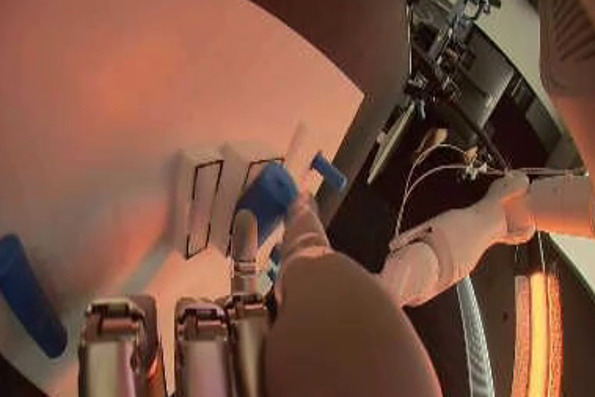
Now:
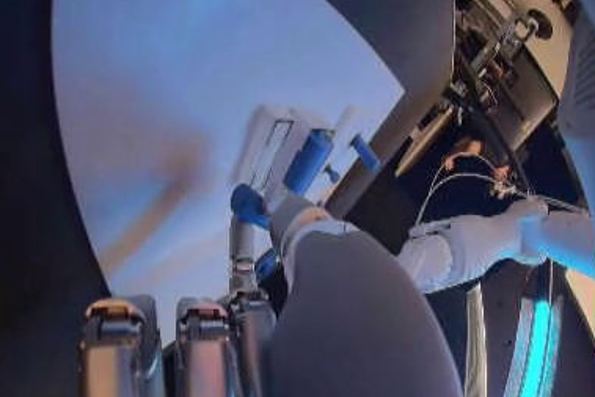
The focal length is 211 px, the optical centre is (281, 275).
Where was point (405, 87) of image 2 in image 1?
[365, 90]
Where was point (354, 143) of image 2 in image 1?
[314, 165]
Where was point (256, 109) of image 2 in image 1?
[174, 158]
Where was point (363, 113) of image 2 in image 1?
[315, 130]
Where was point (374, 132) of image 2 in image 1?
[337, 146]
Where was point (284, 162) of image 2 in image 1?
[227, 210]
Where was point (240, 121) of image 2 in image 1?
[155, 178]
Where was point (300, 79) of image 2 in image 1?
[226, 105]
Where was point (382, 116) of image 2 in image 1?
[343, 128]
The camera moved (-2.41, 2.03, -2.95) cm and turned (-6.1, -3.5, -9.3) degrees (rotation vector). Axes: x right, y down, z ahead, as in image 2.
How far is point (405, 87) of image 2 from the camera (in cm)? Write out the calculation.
Match in image 1: (365, 90)
Lens distortion: too large to triangulate
Depth by eye ≈ 24.6 cm
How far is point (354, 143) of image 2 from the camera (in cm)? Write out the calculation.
Match in image 1: (314, 165)
Lens distortion: too large to triangulate
Depth by eye ≈ 24.3 cm
